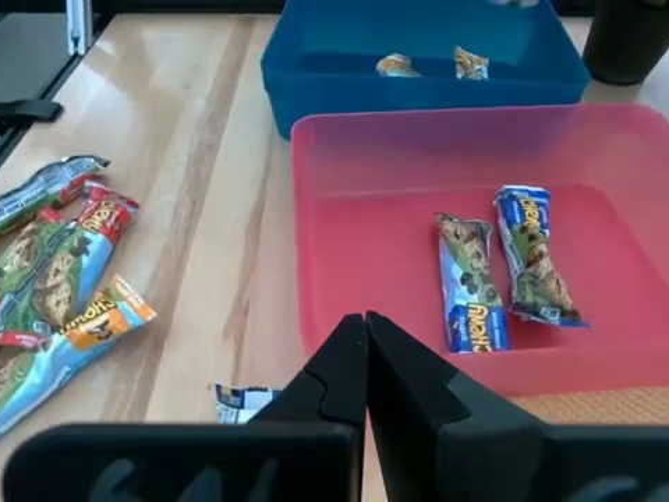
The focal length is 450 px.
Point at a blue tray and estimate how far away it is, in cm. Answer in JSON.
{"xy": [333, 36], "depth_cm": 48.3}
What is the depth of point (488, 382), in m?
0.225
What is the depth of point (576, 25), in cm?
53.9
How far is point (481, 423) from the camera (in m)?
0.058
